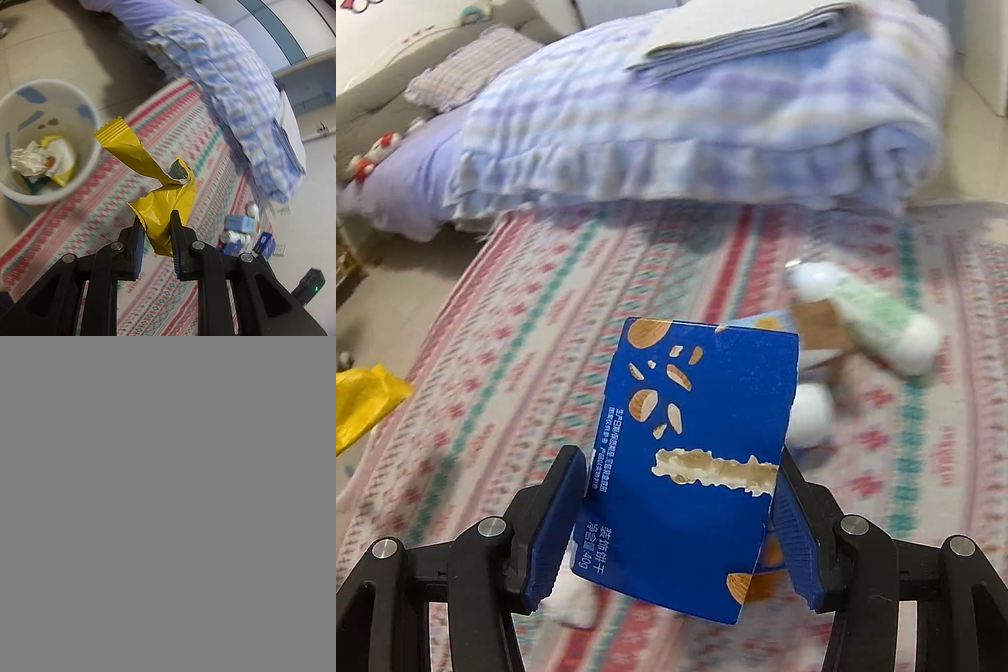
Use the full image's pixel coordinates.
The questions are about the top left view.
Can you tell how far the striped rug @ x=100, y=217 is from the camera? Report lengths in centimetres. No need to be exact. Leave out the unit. 18
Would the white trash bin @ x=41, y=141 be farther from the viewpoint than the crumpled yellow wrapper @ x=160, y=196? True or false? True
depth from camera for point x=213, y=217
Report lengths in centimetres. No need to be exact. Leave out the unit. 32
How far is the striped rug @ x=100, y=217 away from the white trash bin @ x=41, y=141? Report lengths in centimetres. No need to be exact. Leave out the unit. 23
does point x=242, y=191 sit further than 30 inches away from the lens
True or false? False
